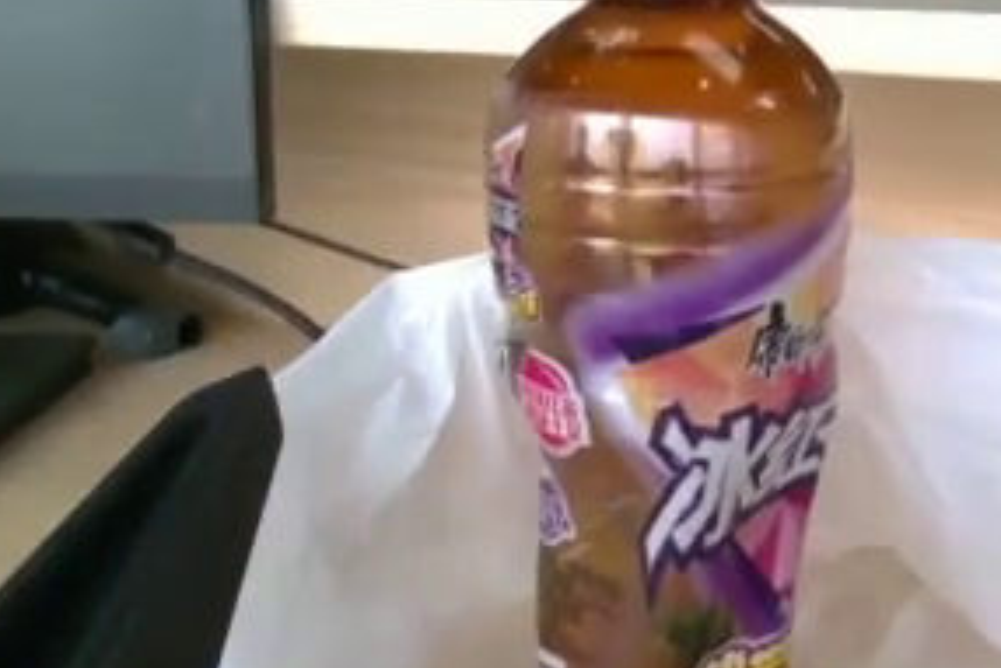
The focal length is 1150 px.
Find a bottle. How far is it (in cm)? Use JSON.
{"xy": [670, 148], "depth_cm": 17.5}
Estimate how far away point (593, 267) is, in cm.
18.1
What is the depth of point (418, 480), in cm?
26.4
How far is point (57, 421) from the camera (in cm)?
48.3
